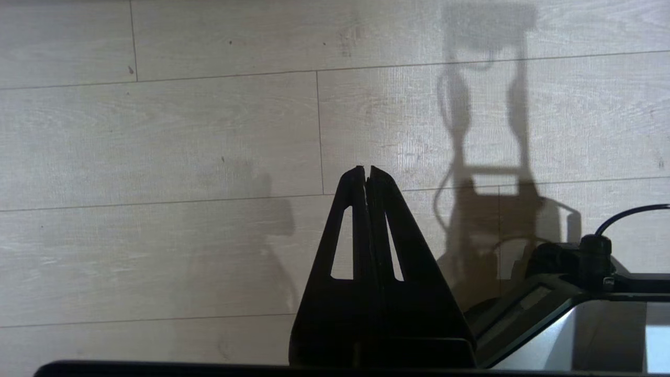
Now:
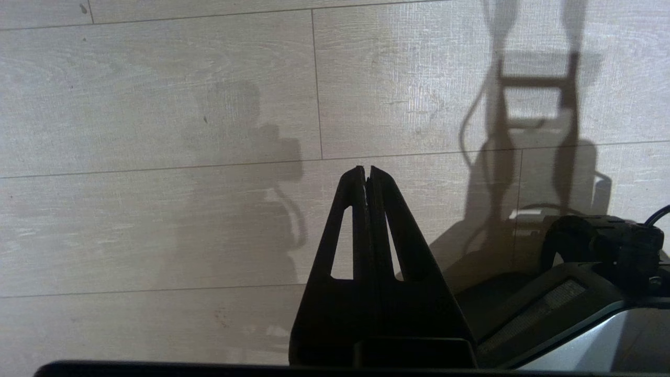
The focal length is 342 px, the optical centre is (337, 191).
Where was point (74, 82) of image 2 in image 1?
[113, 127]
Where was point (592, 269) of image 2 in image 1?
[559, 277]
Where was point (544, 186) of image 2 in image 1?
[521, 218]
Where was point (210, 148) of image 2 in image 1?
[225, 184]
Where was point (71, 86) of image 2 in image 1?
[111, 130]
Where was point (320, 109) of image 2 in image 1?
[322, 151]
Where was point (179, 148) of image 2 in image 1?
[198, 183]
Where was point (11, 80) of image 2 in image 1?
[62, 126]
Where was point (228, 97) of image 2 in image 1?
[244, 140]
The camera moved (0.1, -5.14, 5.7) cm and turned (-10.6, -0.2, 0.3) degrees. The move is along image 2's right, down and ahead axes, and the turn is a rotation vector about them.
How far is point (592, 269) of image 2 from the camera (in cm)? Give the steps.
Same point in image 1: (559, 277)
Lens distortion: small
Without the rotation = (559, 277) rotated by (10.6, 0.2, -0.3) degrees = (555, 211)
Disparity in y = 211 - 269 = -58 px
Pixels from centre = 211 - 191 = 20 px
Depth = (focal length * move down - pixels from centre * move ahead) / disparity = (342 * (-5.14) - 20 * 5.7) / (-58) = (-1757.88 - 114) / (-58) = -1871.88 / (-58) = 32.3 cm
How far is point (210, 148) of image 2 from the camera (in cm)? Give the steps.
Same point in image 1: (225, 184)
Lens distortion: small
Without the rotation = (225, 184) rotated by (10.6, 0.2, -0.3) degrees = (224, 120)
Disparity in y = 120 - 148 = -28 px
Pixels from centre = 120 - 191 = -71 px
Depth = (focal length * move down - pixels from centre * move ahead) / disparity = (342 * (-5.14) - (-71) * 5.7) / (-28) = (-1757.88 - (-404.7)) / (-28) = -1353.18 / (-28) = 48.3 cm
